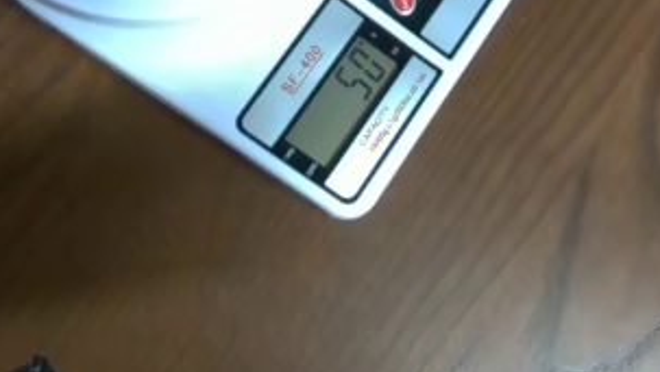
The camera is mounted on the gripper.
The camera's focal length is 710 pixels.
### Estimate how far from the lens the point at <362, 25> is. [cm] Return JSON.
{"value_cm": 28.3}

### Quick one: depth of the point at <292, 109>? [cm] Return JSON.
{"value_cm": 27.7}

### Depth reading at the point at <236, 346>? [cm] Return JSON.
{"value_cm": 28.3}

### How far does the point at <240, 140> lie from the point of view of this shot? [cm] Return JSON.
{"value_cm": 27.3}

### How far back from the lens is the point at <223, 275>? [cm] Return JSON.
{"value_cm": 28.7}

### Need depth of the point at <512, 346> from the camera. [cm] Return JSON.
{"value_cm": 28.5}

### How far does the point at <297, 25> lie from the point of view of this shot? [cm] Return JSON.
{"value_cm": 27.9}

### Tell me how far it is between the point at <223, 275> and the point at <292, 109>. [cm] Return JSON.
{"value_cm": 7.1}

